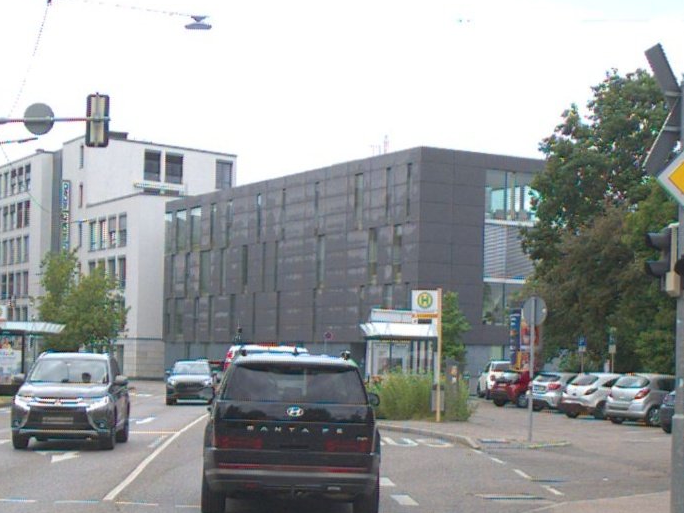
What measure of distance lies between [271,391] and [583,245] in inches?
1739

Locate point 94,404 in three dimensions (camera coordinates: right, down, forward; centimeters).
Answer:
(-437, 248, 2833)

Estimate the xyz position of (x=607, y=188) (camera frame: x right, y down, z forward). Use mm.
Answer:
(11147, -2711, 68466)

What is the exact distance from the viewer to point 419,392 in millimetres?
46286

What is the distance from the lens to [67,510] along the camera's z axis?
17.2 metres

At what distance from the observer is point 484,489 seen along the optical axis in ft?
73.4

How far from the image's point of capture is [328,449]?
15.8 metres

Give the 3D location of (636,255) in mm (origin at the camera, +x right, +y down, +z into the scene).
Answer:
(10548, -6, 58166)

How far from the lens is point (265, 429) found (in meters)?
15.9

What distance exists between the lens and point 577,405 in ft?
169

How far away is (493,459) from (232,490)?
1355cm

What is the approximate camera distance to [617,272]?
5979 centimetres

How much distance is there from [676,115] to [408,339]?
65.6ft

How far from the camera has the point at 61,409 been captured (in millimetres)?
28535

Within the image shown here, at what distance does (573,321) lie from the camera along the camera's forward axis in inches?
2629
